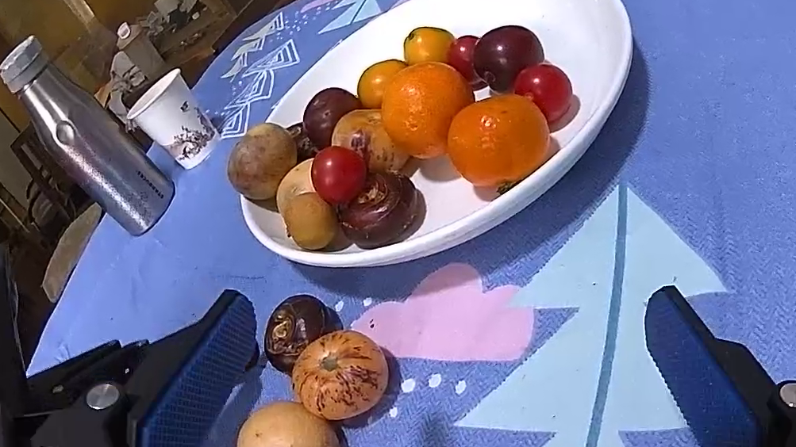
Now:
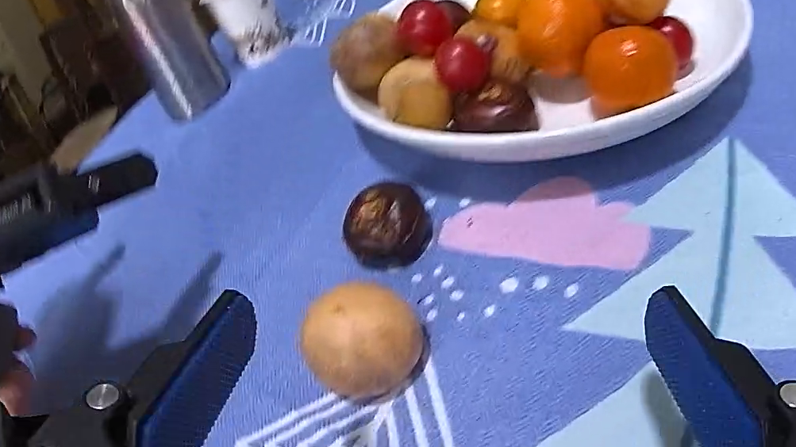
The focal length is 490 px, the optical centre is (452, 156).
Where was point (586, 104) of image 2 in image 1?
[465, 180]
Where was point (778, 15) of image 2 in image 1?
[682, 8]
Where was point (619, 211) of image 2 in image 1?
[504, 295]
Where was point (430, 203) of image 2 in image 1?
[339, 307]
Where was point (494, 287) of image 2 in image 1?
[396, 388]
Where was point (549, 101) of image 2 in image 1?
[432, 181]
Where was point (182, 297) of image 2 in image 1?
hidden
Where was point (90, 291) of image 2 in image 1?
hidden
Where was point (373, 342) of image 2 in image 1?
out of view
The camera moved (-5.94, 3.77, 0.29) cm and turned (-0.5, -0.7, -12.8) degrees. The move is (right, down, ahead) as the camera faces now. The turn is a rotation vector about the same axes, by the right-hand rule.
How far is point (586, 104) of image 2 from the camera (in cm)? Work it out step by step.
Match in image 1: (465, 180)
Lens distortion: small
With the camera's turn undone = (465, 180) rotated by (0.5, 0.7, 12.8) degrees = (466, 179)
Parallax in x = 466 − 586 = -120 px
Pixels from centre = 466 − 452 = 14 px
Depth = (focal length × move right − pixels from centre × move ahead) ÷ parallax = (490 × (-5.94) − 14 × 0.29) ÷ (-120) = (-2910.6 − 4.06) ÷ (-120) = -2914.66 ÷ (-120) = 24.3 cm
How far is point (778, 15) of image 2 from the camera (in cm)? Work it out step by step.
Match in image 1: (682, 8)
Lens distortion: too large to triangulate
Estimated depth ≈ 27.5 cm
